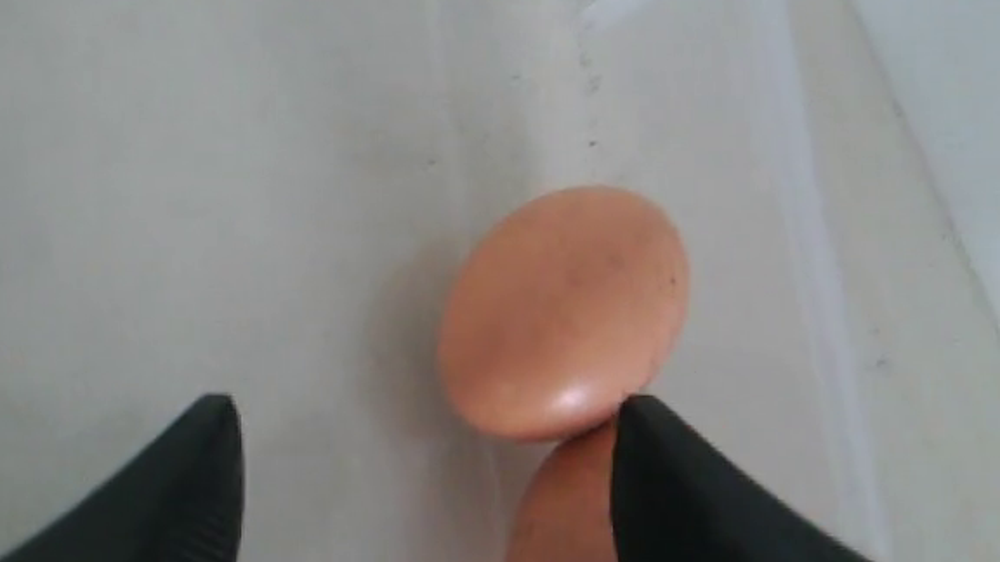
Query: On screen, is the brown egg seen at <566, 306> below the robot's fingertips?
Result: No.
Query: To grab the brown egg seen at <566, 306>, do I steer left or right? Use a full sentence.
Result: To grasp the brown egg seen at <566, 306>, the jaws have to slide right.
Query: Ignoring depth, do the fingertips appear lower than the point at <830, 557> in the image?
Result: No.
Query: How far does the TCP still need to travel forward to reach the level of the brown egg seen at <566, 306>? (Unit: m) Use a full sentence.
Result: To be level with the brown egg seen at <566, 306>, the gripper must still advance 0.029 m.
